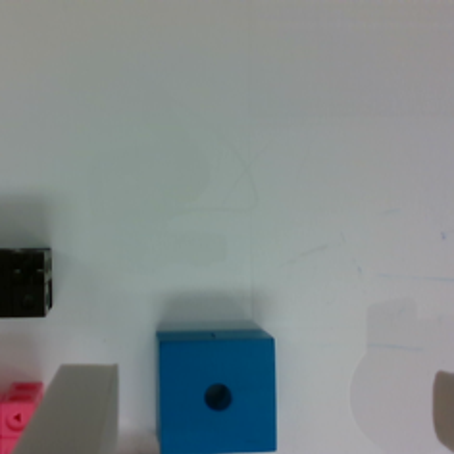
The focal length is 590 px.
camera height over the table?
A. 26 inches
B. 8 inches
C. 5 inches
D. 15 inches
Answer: D
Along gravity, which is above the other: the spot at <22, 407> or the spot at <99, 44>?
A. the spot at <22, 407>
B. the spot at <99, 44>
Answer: A
